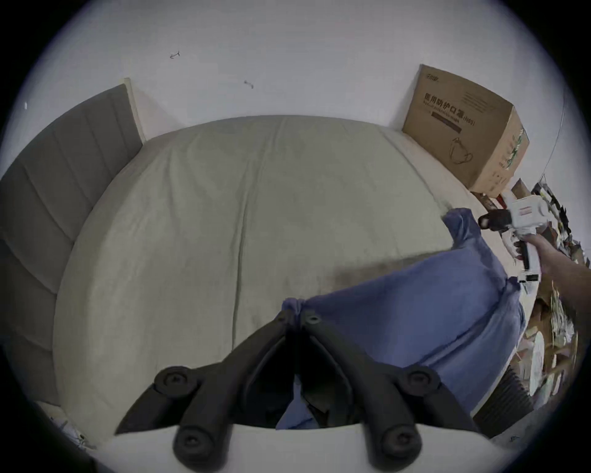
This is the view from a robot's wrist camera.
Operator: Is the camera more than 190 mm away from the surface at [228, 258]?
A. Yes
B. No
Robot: A. Yes
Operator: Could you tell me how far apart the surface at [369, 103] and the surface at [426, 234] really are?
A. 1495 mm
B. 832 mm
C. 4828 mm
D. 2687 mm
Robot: B. 832 mm
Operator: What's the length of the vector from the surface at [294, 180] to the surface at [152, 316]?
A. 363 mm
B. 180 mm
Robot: A. 363 mm
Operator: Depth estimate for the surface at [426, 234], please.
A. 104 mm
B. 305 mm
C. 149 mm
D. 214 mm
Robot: B. 305 mm
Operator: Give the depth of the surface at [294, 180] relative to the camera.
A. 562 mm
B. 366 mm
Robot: B. 366 mm
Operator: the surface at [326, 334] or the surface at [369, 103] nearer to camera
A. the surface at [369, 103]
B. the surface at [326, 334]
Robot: B. the surface at [326, 334]
